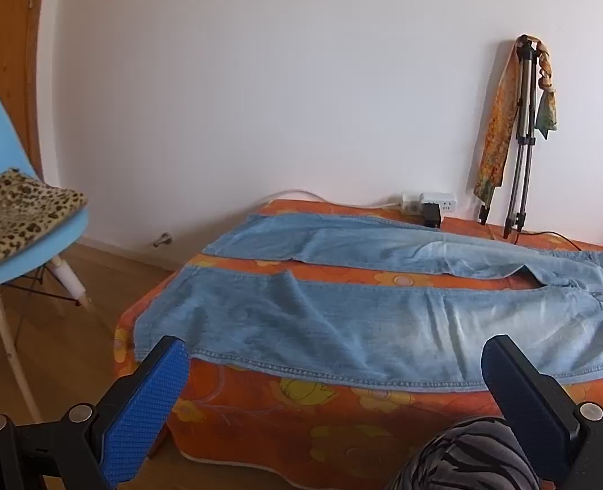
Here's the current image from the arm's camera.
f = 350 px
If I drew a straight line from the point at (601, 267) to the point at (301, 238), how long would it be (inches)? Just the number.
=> 26.2
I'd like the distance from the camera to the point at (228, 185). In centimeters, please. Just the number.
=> 101.2
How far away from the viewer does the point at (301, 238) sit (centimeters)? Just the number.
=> 69.3
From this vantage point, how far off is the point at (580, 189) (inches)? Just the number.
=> 25.9
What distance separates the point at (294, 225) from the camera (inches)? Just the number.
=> 29.7
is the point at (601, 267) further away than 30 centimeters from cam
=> yes
